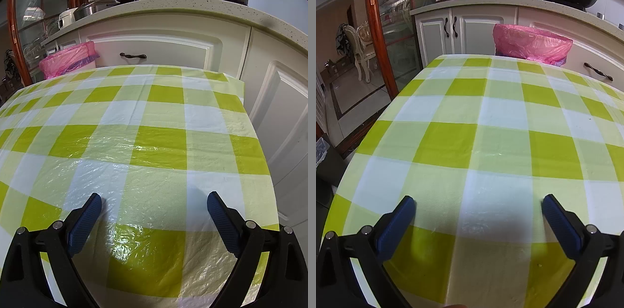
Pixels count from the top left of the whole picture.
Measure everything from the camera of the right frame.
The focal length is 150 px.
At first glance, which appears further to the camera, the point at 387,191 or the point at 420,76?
the point at 420,76

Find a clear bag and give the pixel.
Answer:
(319, 154)

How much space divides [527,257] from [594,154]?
0.136 metres

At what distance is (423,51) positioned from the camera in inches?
36.35

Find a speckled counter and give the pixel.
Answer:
(566, 8)

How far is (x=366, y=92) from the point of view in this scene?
5.109 ft

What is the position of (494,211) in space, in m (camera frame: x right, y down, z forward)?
(0.019, 0.044, 0.111)

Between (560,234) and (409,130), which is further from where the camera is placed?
(409,130)

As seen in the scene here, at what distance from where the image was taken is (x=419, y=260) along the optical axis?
9.0 centimetres

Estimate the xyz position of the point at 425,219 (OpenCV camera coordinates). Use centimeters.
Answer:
(-3.5, 5.1, 11.0)

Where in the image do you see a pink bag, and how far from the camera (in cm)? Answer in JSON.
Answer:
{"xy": [531, 46], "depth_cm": 29.1}

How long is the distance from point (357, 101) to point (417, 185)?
1.994 metres

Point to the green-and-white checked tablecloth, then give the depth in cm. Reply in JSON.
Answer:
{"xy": [479, 129], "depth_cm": 16.3}

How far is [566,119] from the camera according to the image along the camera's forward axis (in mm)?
171

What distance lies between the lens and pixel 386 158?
0.482 feet

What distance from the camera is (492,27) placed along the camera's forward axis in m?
0.524

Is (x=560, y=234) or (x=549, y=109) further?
(x=549, y=109)

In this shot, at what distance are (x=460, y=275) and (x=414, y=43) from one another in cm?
147.6

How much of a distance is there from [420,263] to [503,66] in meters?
0.329

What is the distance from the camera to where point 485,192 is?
12.1 centimetres

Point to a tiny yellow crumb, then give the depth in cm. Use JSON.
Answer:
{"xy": [540, 265], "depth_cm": 8.2}

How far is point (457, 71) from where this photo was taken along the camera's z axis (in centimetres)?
25.9
